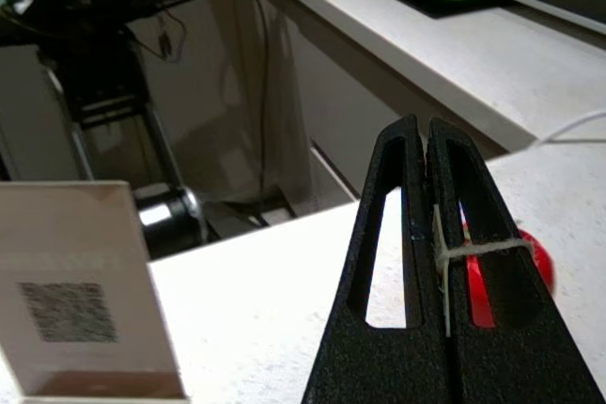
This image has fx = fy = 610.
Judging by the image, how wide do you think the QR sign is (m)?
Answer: 0.044 m
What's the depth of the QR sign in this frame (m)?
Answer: 0.321 m
